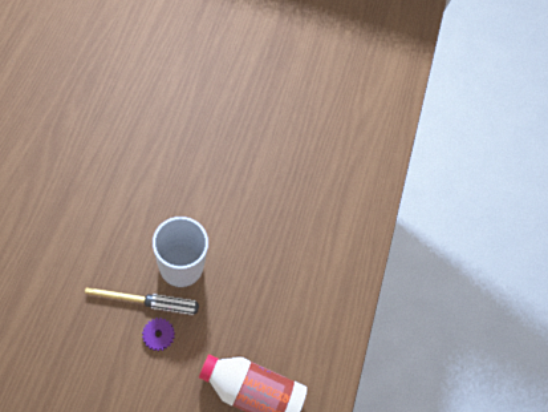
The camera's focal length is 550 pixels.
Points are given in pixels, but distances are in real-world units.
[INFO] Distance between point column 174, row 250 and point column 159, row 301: 7.6 cm
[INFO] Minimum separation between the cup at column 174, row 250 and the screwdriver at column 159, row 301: 1.7 cm
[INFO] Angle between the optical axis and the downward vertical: 26 degrees
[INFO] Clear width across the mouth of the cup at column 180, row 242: 5.9 cm
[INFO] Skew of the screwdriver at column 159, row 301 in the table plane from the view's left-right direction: 6 degrees
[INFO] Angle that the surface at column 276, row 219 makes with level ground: 0 degrees
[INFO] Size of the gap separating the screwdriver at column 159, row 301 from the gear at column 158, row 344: 1.0 cm
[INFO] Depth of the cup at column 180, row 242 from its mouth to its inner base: 8.8 cm
